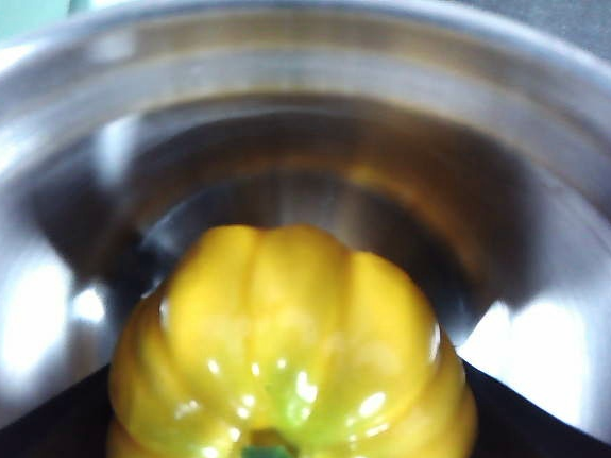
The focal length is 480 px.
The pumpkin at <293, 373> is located 2.0 inches from the end effector's fingertips.
